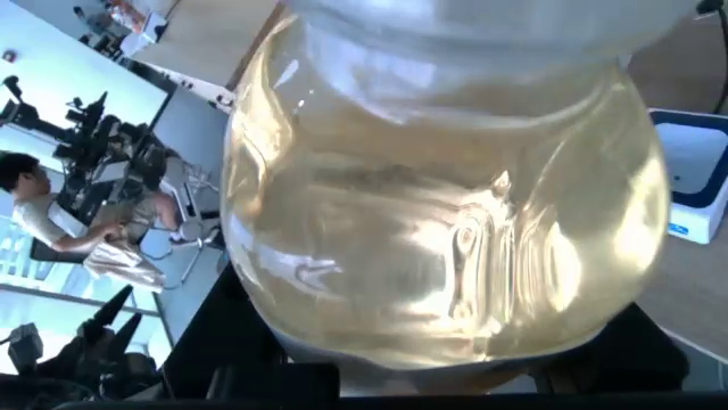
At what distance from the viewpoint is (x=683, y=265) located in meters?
0.37

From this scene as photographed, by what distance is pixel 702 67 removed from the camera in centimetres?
42.7

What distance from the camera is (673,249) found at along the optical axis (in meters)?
0.38

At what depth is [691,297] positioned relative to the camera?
0.36m

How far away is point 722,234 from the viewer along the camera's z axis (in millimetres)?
364

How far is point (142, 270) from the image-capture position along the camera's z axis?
7.660 ft

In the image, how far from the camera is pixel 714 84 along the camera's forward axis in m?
0.41

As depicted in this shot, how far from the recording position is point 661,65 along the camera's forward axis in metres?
0.46

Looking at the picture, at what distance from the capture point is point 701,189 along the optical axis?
371mm
